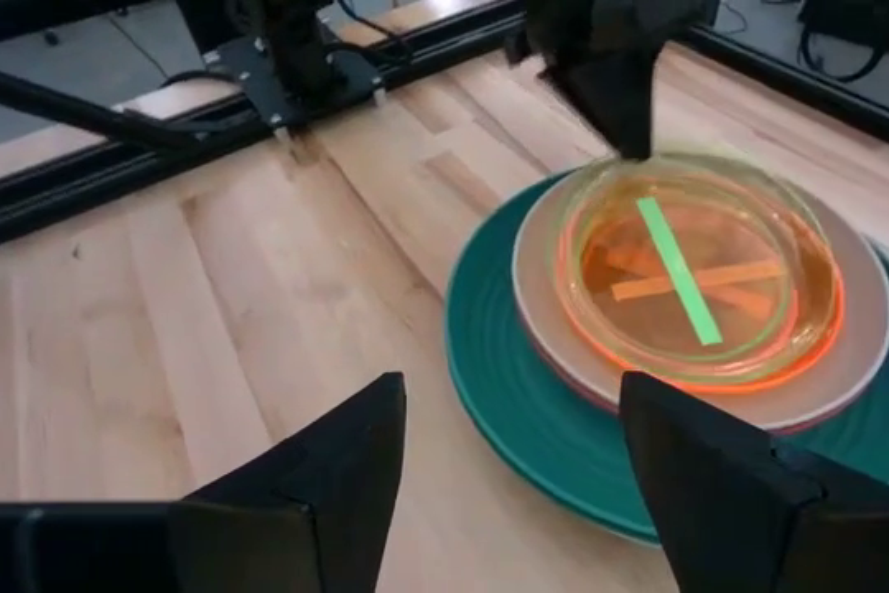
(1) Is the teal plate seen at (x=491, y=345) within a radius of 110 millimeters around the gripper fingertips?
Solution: no
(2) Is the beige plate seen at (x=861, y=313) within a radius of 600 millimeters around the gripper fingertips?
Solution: yes
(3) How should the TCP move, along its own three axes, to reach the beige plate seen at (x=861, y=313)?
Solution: right by 195 millimeters; down by 49 millimeters; forward by 163 millimeters
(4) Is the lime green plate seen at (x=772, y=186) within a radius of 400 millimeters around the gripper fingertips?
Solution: yes
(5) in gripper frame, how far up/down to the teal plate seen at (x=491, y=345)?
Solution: down by 76 millimeters
